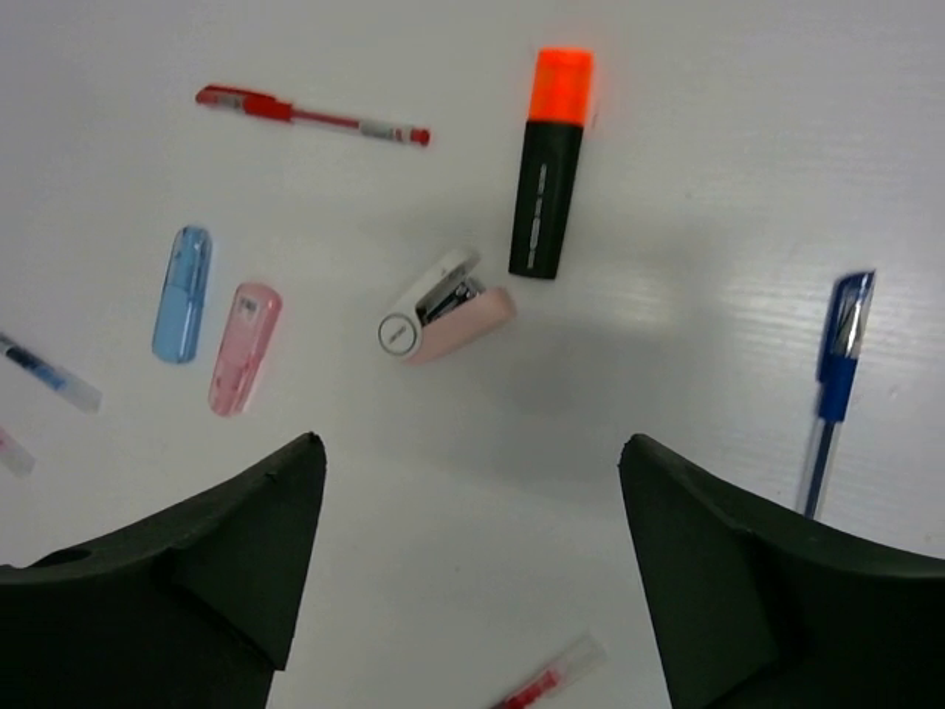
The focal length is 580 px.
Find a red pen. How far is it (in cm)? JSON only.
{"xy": [217, 96], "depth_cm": 33.4}
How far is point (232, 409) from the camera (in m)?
0.353
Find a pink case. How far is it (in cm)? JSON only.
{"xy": [257, 303], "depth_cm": 33.3}
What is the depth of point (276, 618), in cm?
11.1
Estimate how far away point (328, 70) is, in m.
0.314
